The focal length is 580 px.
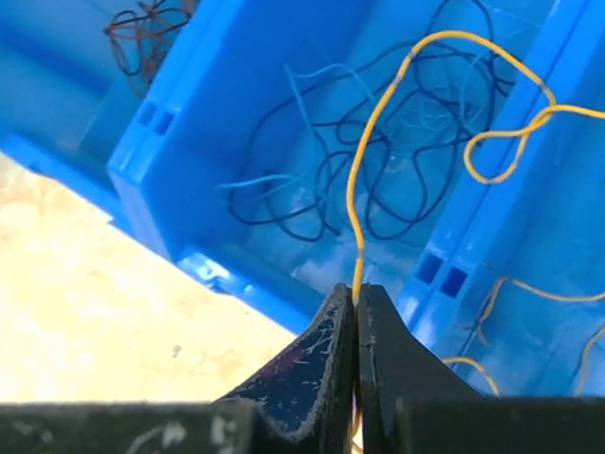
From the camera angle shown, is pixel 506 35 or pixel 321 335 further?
pixel 506 35

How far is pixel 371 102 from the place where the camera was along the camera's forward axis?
1.152 ft

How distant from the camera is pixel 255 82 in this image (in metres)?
0.306

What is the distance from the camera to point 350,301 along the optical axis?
0.126m

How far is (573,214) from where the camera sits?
11.89 inches

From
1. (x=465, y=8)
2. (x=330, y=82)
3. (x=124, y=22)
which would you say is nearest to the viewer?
(x=465, y=8)

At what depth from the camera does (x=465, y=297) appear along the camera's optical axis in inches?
8.66

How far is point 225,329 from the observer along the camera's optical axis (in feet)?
1.228

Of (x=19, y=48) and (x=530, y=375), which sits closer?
(x=530, y=375)

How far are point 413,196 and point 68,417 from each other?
0.311 meters

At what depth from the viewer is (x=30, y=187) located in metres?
0.451

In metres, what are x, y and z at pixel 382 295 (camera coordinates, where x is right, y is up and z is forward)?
(0.018, -0.016, 0.130)

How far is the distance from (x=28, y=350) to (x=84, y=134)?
156mm

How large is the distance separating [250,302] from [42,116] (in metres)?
0.204

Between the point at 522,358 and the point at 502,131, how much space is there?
145 mm

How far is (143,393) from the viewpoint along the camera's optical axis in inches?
15.32

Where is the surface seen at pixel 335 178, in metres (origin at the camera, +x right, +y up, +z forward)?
(0.021, 0.030, 0.355)

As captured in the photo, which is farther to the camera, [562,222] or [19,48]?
[19,48]

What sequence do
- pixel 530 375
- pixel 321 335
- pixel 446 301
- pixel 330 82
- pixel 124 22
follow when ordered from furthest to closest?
1. pixel 124 22
2. pixel 330 82
3. pixel 530 375
4. pixel 446 301
5. pixel 321 335

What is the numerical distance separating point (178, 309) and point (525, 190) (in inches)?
9.65

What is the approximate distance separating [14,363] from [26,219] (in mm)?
102

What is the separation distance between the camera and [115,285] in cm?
41.0

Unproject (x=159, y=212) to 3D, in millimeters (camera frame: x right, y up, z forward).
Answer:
(-69, 7, 296)
